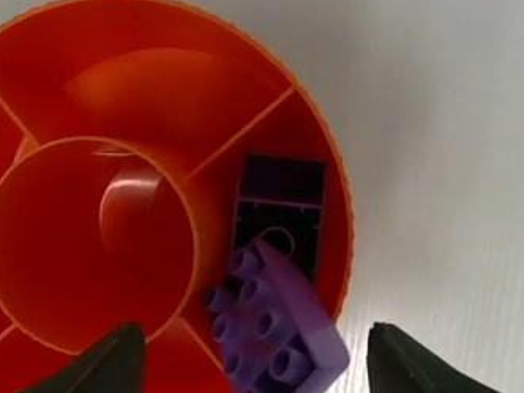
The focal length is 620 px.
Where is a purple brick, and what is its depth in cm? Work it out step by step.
Pixel: (280, 343)
Opposite edges: (225, 361), (324, 312)
Span in the image = √((324 - 225)² + (361 - 312)²) = 110 px
Real span ≈ 3.3 cm
Depth = focal length × real span / span in the image = 620 × 3.3 / 110 = 18.6 cm
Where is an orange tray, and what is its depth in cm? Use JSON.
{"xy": [76, 150], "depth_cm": 18.4}
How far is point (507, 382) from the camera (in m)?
0.283
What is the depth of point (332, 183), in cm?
20.5
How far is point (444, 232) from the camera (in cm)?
27.7
